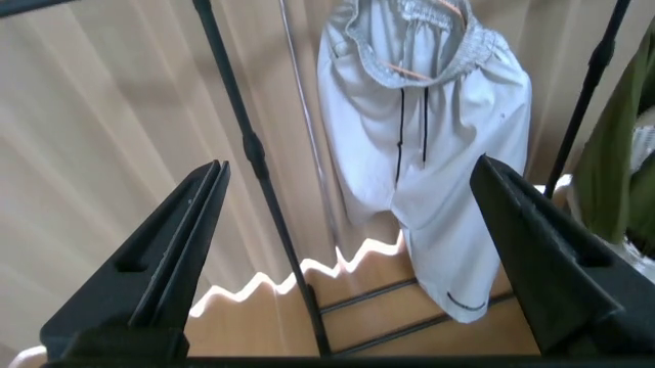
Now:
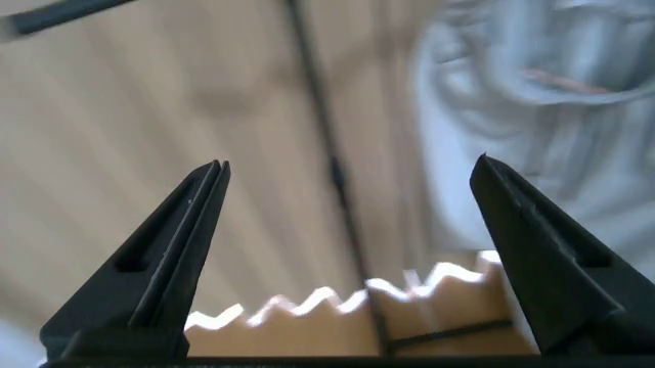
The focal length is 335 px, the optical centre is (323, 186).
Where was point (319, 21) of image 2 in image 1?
[234, 23]
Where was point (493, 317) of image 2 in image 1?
[404, 279]
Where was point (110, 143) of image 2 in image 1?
[30, 135]
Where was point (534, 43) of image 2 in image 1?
[392, 44]
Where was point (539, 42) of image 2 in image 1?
[396, 43]
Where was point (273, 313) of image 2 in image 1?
[215, 301]
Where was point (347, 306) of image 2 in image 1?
[283, 287]
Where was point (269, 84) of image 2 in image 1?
[193, 77]
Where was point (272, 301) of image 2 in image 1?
[212, 290]
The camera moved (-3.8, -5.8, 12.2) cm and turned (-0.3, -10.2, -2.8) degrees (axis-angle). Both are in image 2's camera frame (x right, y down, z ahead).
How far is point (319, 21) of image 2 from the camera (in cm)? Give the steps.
In image 1: (234, 23)
Lens distortion: small
Corrected for the turn = (234, 23) rotated by (0.3, 10.2, 2.8) degrees = (303, 23)
Parallax in x = 303 − 319 = -16 px
Pixels from centre = 303 − 323 = -20 px
Depth = (focal length × move right − pixels from centre × move ahead) ÷ parallax = (335 × (-3.8) − (-20) × 12.2) ÷ (-16) = (-1273 − (-244)) ÷ (-16) = -1029 ÷ (-16) = 64.3 cm
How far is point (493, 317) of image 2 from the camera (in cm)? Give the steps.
In image 1: (404, 279)
Lens distortion: small
Corrected for the turn = (404, 279) rotated by (0.3, 10.2, 2.8) degrees = (465, 288)
Parallax in y = 288 − 317 = -29 px
Pixels from centre = 288 − 186 = 102 px
Depth = (focal length × move down − pixels from centre × move ahead) ÷ parallax = (335 × (-5.8) − 102 × 12.2) ÷ (-29) = (-1943 − 1244.4) ÷ (-29) = -3187.4 ÷ (-29) = 109.9 cm
